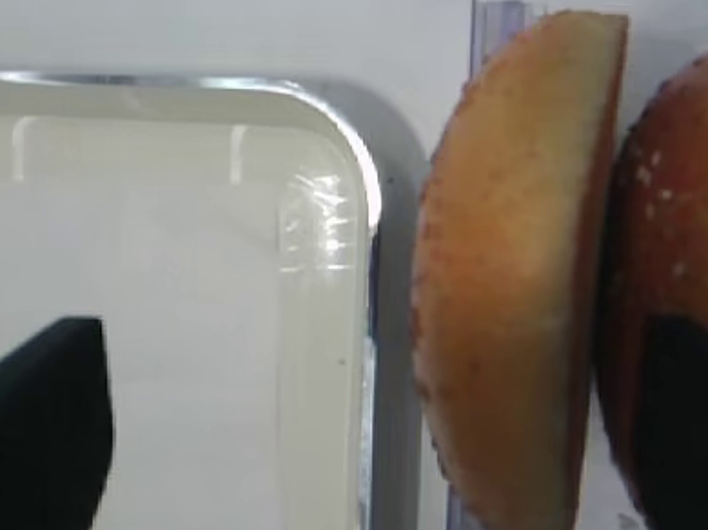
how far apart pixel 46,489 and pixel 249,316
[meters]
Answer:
Roughly 0.135 m.
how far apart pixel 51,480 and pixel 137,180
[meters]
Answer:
Roughly 0.146 m.
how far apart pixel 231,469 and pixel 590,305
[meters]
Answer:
Roughly 0.141 m.
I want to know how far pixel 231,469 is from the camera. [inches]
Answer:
9.7 in, roughly.
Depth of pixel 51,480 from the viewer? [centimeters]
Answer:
Around 10.7 cm.
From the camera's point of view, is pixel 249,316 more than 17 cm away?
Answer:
yes
